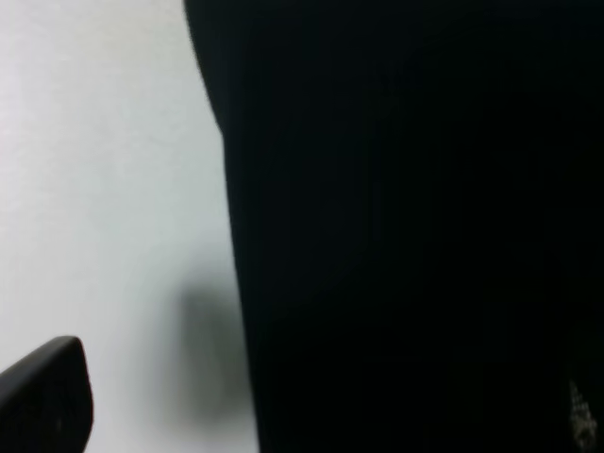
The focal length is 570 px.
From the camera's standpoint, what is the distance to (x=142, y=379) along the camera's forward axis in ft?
0.56

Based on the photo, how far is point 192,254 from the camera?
16.9 cm

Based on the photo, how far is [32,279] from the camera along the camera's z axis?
0.16m

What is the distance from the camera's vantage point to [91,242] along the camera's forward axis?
16.1cm

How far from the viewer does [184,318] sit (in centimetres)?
17.2

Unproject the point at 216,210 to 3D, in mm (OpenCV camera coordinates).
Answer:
(-25, -4, 168)

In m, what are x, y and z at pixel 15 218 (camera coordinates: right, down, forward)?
(-0.077, -0.001, 0.156)

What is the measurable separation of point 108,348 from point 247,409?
0.05m

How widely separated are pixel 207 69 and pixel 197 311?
0.07m

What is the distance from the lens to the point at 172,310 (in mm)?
171

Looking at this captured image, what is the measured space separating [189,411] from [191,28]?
112 mm

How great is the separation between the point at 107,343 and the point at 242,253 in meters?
0.05

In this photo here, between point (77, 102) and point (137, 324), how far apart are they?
6.4 centimetres

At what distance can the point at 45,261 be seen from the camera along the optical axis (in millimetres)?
160

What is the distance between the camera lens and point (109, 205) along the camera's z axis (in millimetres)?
161

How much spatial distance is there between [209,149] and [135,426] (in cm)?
8.6

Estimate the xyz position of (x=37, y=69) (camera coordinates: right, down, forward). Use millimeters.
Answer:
(-69, -40, 151)

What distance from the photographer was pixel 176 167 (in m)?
0.16
